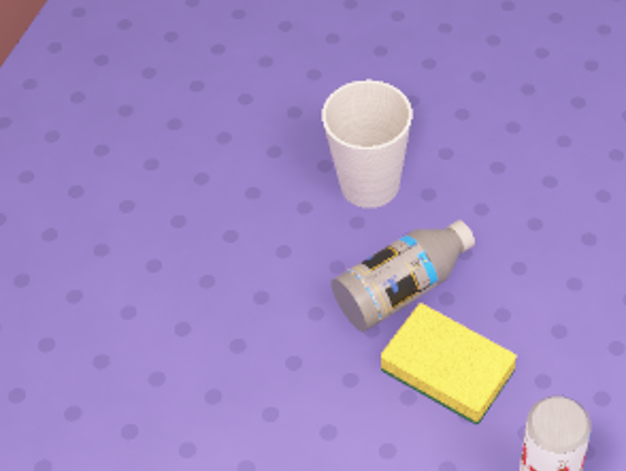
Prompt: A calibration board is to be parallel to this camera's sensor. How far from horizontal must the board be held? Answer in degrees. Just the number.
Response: 35

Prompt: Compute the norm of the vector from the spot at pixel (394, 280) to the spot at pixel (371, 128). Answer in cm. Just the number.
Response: 18.9

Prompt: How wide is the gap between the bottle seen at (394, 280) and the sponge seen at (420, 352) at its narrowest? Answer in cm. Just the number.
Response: 0.8

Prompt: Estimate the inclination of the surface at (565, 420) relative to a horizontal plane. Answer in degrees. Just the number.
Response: 0

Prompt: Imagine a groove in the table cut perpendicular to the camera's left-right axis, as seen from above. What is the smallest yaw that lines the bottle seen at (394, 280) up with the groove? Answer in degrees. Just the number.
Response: 61

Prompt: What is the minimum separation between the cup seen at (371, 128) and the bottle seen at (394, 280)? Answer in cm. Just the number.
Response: 6.1

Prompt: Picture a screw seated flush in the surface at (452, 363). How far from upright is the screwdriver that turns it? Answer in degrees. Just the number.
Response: 0

